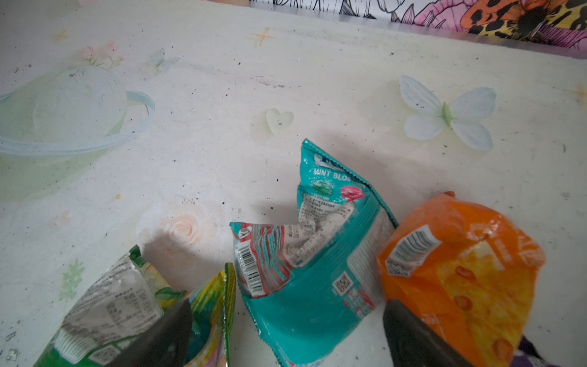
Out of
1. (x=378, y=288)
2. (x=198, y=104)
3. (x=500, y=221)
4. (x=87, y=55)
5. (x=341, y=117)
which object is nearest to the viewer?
(x=500, y=221)

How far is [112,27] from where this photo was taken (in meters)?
0.322

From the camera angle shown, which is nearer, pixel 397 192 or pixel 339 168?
pixel 339 168

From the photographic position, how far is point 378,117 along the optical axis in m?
0.234

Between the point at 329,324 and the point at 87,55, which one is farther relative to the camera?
the point at 87,55

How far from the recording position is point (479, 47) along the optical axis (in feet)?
0.835

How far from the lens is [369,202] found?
14.6 cm

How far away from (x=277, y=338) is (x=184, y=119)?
243 mm

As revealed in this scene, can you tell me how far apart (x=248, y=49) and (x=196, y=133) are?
0.449 ft

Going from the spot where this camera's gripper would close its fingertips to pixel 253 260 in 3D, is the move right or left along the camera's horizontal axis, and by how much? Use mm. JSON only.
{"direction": "left", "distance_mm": 22}

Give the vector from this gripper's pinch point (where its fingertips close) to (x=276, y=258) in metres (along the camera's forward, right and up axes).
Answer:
(0.031, -0.006, 0.014)

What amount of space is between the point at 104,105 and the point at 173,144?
12.4 cm

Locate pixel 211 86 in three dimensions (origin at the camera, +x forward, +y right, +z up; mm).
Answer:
(267, -99, 132)

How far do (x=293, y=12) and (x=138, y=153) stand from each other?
0.299 m

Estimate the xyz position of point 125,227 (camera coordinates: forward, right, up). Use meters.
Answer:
(0.214, -0.170, -0.031)

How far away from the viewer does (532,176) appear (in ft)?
0.656

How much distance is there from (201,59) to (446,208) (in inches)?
12.78

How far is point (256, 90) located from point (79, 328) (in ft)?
0.837

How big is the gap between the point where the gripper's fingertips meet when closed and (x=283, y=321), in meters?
0.051

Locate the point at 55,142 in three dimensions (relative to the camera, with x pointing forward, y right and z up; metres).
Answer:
(0.258, -0.292, 0.062)

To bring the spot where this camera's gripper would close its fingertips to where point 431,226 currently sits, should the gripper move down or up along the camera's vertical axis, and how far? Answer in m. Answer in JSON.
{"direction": "up", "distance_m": 0.035}

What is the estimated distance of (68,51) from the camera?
1.024 feet

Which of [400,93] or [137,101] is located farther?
[137,101]

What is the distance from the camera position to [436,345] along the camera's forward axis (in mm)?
64

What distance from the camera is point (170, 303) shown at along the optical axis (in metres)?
0.162

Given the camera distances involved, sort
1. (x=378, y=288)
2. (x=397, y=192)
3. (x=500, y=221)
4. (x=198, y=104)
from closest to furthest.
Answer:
(x=500, y=221), (x=378, y=288), (x=397, y=192), (x=198, y=104)

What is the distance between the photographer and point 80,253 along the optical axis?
0.209 metres
